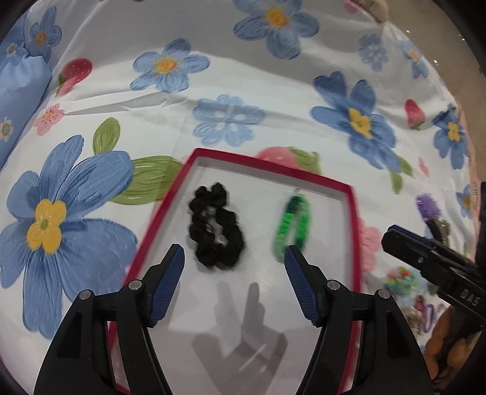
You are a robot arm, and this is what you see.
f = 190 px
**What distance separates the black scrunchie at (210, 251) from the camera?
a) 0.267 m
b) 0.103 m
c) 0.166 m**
c

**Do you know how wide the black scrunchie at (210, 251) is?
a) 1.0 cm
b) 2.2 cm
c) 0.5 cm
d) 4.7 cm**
d

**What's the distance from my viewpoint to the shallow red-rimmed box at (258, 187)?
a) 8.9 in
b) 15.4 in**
a

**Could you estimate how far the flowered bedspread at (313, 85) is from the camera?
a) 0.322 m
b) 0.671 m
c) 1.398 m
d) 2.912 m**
a

